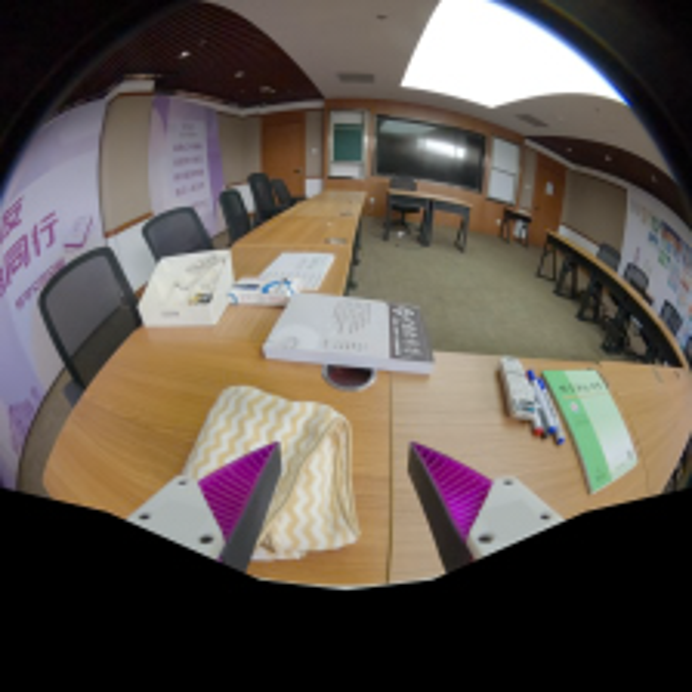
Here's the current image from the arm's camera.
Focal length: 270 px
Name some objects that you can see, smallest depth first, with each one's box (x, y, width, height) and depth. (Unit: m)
yellow chevron cloth: [182, 386, 176, 173]; 0.233 m
thick white book: [263, 293, 169, 81]; 0.485 m
white box: [139, 250, 96, 77]; 0.547 m
black mesh chair: [142, 207, 71, 53]; 1.189 m
black mesh chair: [219, 188, 34, 59]; 1.560 m
black mesh chair: [247, 173, 40, 53]; 2.180 m
black mesh chair: [272, 179, 34, 28]; 2.788 m
whiteboard: [491, 139, 28, 34]; 3.783 m
black mesh chair: [389, 176, 31, 56]; 3.982 m
green chalkboard: [334, 124, 27, 37]; 4.015 m
large black screen: [377, 114, 108, 78]; 4.039 m
whiteboard: [488, 170, 28, 34]; 4.269 m

